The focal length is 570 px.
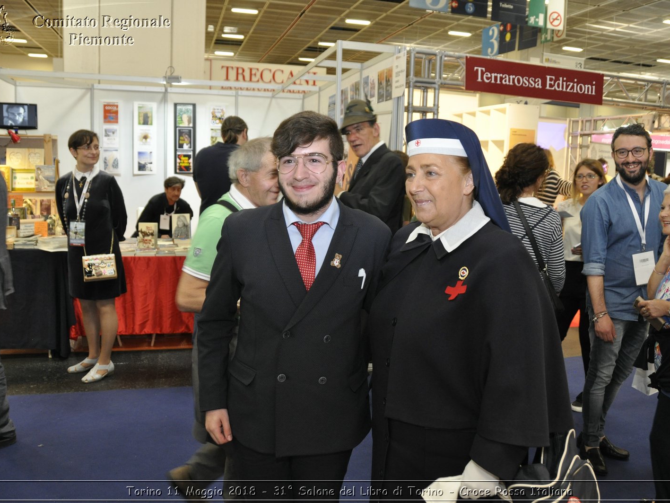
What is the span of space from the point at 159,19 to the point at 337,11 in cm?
534

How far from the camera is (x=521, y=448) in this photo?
136cm

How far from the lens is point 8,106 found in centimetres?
627

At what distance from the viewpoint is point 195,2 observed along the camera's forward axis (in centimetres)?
756

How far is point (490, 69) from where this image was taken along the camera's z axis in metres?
6.04

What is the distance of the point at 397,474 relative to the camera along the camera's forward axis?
1.54 metres

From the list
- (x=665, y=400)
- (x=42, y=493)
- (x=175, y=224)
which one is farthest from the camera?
(x=175, y=224)

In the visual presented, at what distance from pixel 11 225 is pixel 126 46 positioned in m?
3.14

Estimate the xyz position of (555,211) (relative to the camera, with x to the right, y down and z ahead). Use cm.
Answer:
(115, -21, 294)

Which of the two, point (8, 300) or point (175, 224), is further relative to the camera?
point (175, 224)

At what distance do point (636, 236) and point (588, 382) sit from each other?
0.83 metres

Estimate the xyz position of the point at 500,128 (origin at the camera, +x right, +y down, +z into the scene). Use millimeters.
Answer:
(3335, -2476, 11445)

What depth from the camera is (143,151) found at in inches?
307

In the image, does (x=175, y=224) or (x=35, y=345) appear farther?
(x=175, y=224)

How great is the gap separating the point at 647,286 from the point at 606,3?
9.67 meters

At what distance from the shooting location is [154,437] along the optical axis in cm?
338

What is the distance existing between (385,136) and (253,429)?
13.6ft

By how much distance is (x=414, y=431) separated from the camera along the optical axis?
1.49m

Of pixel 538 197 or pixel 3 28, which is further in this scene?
pixel 538 197

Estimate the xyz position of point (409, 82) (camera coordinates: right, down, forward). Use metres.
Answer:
(0.72, -1.64, 5.56)

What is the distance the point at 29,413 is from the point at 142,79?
4.27 metres

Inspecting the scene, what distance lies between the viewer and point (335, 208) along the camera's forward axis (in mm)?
1715

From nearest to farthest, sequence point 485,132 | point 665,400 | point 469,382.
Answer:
point 469,382 → point 665,400 → point 485,132
